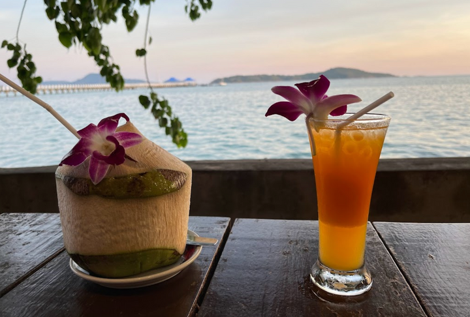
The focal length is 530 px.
Q: Edge to edge, how wide is the coconut drink with flower @ 122,201? Tell me briefly.
A: About 12.6 cm across.
Q: What's the overall length of the purple orchid flower @ 310,100? Answer in a sentence.
A: I make the purple orchid flower @ 310,100 about 8.6 cm.
Q: Could you estimate how far the coconut drink with flower @ 122,201 is from the camera? Tell me briefly.
A: Maybe 49.6 cm.
Q: Tell me how far into the scene the purple orchid flower @ 310,100 sits, measured from the camera. Tell me briefly.
A: 49.6 cm.
Q: Measure longest side of the tall drinking glass. Answer in a sentence.
A: It's 17.6 cm long.
Q: The metal spoon or the white saucer, farther from camera? Tell me briefly.
A: The metal spoon, I'd say.
